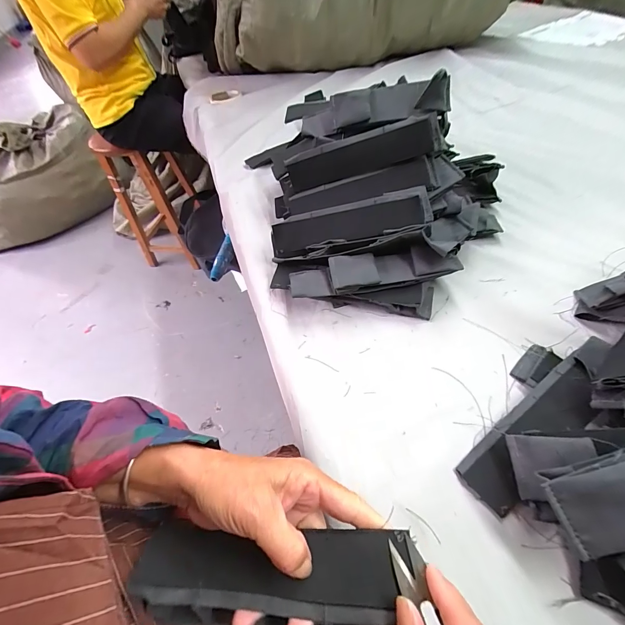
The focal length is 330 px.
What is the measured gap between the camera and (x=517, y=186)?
53.7cm

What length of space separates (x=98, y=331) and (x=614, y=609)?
171.6 cm

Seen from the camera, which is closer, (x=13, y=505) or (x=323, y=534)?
(x=13, y=505)

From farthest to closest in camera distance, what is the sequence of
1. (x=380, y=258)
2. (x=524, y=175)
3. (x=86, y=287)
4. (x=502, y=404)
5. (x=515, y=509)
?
(x=86, y=287), (x=524, y=175), (x=380, y=258), (x=502, y=404), (x=515, y=509)

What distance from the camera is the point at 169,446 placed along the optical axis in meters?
0.24

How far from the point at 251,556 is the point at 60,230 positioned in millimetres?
2393

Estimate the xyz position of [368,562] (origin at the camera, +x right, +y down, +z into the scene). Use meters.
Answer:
(0.034, 0.153, 0.204)

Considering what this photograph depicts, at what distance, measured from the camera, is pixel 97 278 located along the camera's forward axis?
5.883ft

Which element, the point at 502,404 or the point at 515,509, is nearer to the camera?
the point at 515,509

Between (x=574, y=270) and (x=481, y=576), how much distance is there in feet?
1.17

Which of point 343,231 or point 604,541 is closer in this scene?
point 604,541

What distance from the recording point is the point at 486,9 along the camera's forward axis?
89.2 cm

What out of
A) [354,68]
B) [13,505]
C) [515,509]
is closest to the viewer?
[13,505]

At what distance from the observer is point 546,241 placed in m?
0.46

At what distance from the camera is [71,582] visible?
0.15 metres

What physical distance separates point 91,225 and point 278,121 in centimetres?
174.4

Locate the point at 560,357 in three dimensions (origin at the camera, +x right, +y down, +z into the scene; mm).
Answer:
(239, 43, 321)

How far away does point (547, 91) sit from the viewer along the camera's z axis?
0.77 metres

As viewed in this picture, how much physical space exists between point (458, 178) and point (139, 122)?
1.19m

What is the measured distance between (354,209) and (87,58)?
1200 mm

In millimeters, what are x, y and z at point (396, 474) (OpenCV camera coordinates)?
(72, 139, 286)

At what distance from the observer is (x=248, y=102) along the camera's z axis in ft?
3.05

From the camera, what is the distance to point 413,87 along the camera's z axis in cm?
43.2
